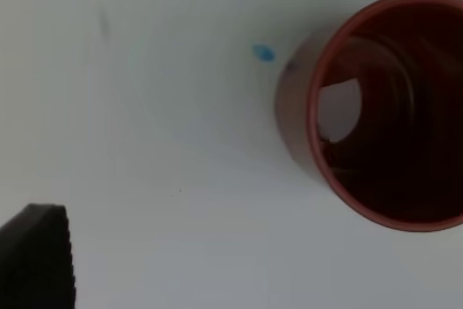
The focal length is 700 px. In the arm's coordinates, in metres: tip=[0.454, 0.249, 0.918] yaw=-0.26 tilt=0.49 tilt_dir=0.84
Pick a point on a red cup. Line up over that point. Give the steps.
Red cup: pixel (434, 148)
Where the gripper would land: (169, 136)
Error right in the picture: about 0.104 m
Error up in the picture: about -0.005 m
Picture right, in the arm's axes = (cos(yaw), sin(yaw)) = (cos(-0.26), sin(-0.26)) = (0.966, -0.257)
Picture up, in the arm's axes = (-sin(yaw), cos(yaw)) = (0.257, 0.966)
Move = error right * picture right + error up * picture up = 0.104 * (0.966, -0.257) + (-0.005) * (0.257, 0.966) = (0.099, -0.032) m
Goal = tip + move = (0.454, 0.249) + (0.099, -0.032) = (0.553, 0.217) m
Distance to move = sqrt(0.099^2 + (-0.032)^2) = 0.104 m
Already lined up (within 0.02 m)? 0.104 >= 0.02, so no
